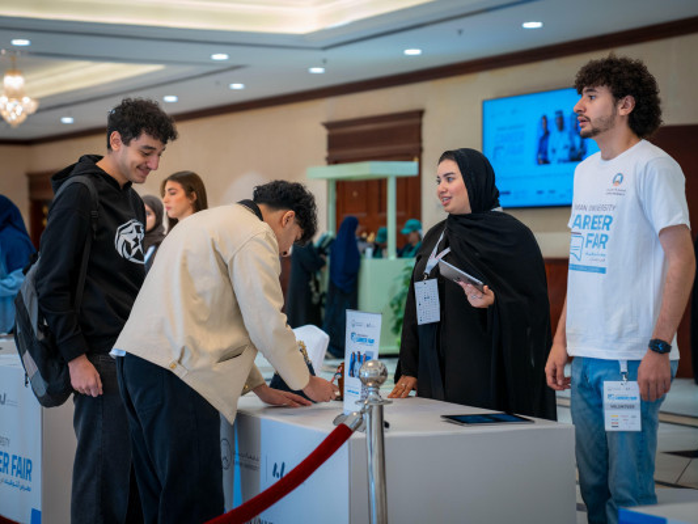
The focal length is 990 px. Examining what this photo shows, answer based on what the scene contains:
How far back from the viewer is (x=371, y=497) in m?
2.29

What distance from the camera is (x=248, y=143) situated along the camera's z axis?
575 inches

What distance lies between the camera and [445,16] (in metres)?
8.52

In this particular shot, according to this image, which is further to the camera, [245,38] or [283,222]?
[245,38]

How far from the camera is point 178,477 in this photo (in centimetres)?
255

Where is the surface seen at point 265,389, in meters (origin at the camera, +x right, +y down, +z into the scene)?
(-0.24, 0.37, 2.86)

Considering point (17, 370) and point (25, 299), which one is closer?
point (25, 299)

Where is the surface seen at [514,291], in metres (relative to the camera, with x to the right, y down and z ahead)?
(0.54, 0.10, 3.22)

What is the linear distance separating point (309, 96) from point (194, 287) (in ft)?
36.2

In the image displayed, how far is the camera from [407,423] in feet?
8.42

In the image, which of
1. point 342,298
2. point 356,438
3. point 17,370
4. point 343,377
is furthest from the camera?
point 342,298

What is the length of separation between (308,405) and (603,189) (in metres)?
1.05

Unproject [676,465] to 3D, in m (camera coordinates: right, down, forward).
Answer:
(1.70, 1.06, 5.13)

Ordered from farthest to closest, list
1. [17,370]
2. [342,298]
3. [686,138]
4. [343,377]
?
[342,298], [686,138], [17,370], [343,377]

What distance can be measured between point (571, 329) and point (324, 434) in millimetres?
780

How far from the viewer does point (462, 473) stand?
2.45m

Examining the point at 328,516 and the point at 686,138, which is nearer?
the point at 328,516

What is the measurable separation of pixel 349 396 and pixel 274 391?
31 centimetres

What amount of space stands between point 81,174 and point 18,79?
9000 mm

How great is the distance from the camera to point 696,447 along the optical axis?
566 cm

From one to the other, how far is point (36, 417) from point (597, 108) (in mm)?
2266

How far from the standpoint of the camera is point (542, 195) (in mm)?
10127

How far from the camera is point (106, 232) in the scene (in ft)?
9.90
